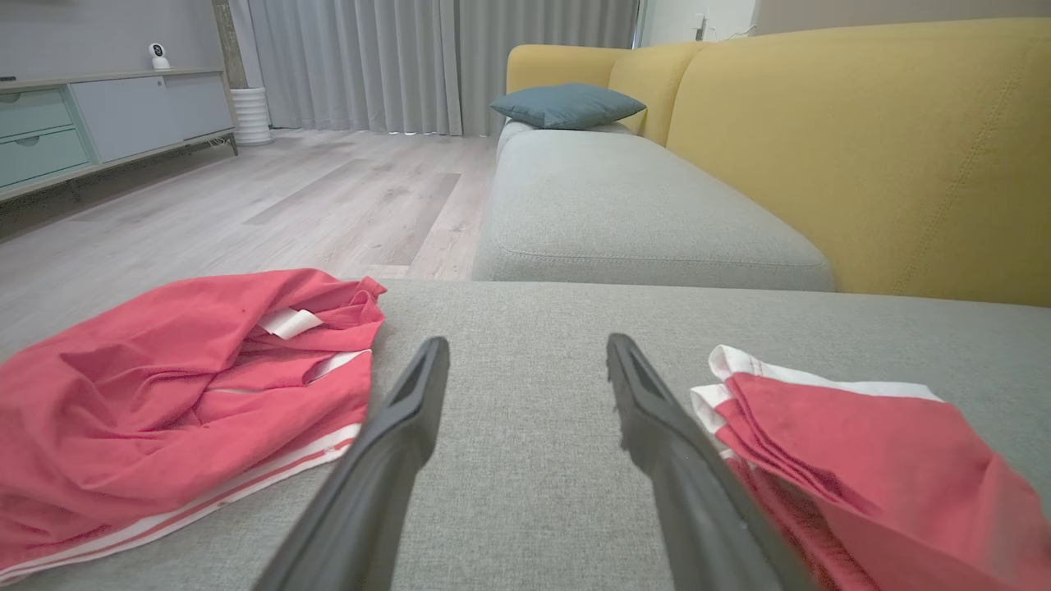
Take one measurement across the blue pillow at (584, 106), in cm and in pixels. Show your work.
True span ~ 65.6 cm
Opposite edges: (491, 106), (644, 106)
Span in pixels = 644 - 491 = 153 px
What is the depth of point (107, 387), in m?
0.221
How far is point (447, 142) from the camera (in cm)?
321.4
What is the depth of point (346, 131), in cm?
348.9
